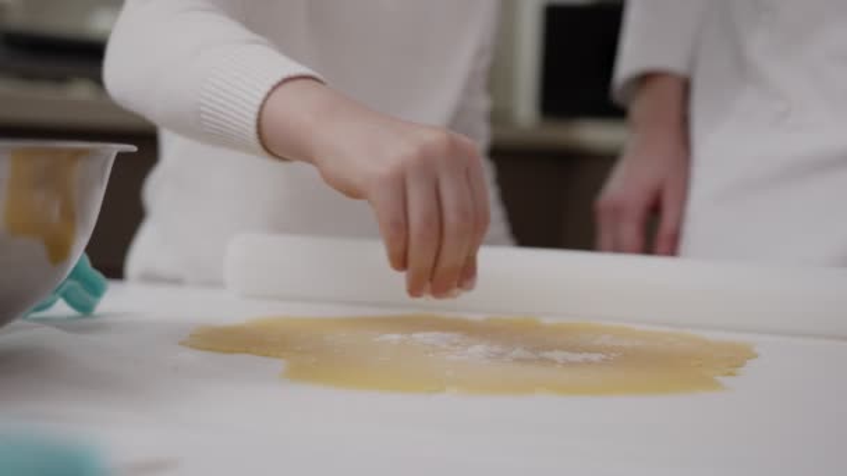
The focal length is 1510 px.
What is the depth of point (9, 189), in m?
0.821
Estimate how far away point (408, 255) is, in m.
0.922
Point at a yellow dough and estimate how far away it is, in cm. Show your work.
Pixel: (479, 357)
Opposite edges: (187, 344), (743, 365)
Apparent size = √((743 − 187)² + (365 − 344)²) = 556 px
Real size ≈ 35.0 cm
Depth = focal length × real size ÷ apparent size = 1510 × 35.0 ÷ 556 = 95.1 cm
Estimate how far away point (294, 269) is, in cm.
120.4
